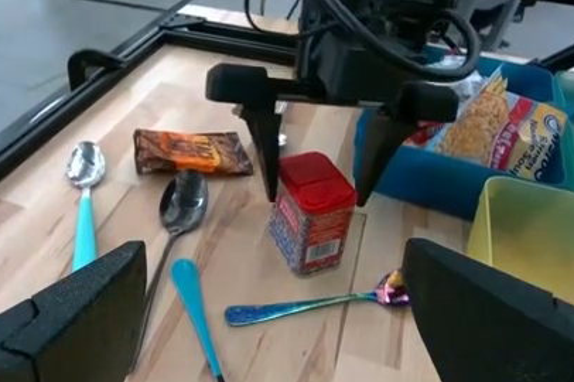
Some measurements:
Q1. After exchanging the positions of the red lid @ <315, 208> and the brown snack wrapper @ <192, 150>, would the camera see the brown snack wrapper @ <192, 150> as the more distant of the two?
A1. No.

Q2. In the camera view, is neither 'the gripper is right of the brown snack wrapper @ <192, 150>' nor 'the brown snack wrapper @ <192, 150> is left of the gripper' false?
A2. Yes.

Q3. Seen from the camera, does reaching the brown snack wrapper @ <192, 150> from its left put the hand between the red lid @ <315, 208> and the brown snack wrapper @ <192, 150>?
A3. No.

